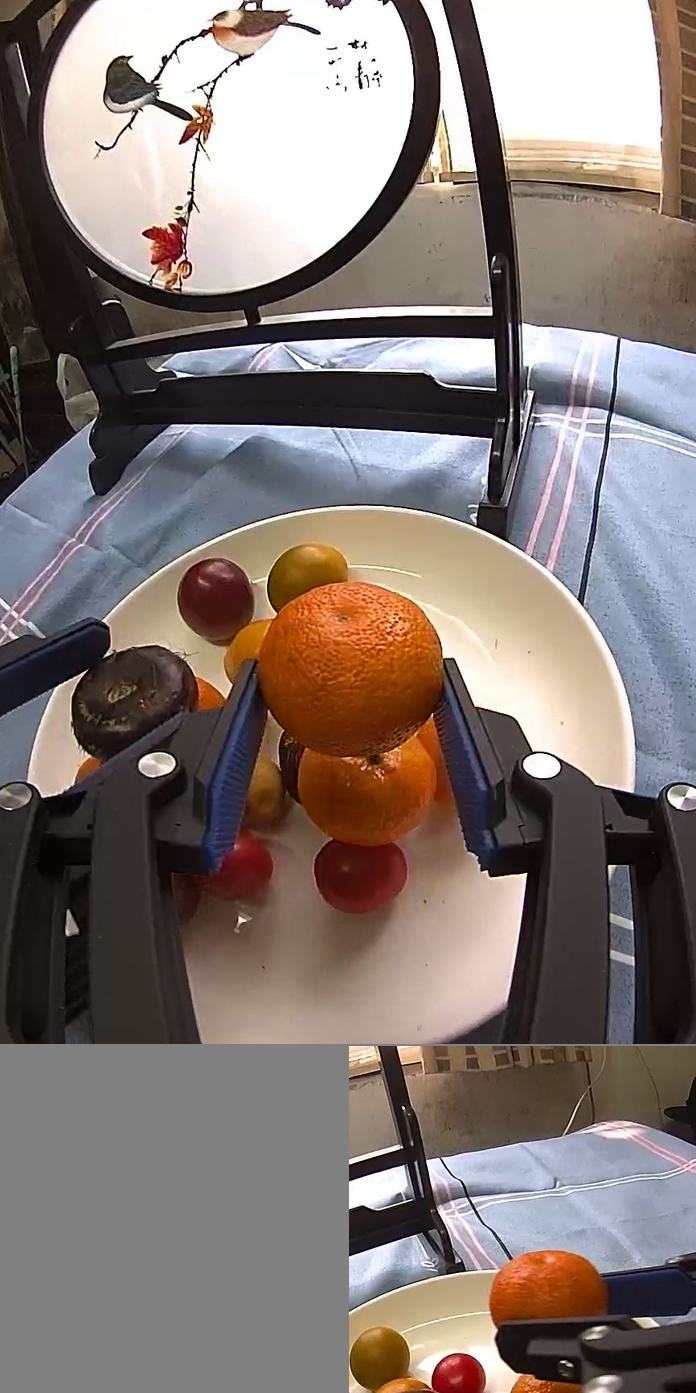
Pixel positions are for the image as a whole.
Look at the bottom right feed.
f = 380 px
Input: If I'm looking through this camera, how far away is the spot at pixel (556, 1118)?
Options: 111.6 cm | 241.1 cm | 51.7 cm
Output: 111.6 cm
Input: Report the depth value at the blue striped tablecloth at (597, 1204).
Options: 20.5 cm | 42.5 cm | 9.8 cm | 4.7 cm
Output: 42.5 cm
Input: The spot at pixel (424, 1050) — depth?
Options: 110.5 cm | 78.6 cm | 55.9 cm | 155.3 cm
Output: 78.6 cm
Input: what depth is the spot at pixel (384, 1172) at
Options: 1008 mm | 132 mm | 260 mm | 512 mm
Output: 512 mm
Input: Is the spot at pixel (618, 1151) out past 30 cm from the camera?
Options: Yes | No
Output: Yes
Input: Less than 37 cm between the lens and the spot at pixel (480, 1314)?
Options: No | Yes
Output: Yes
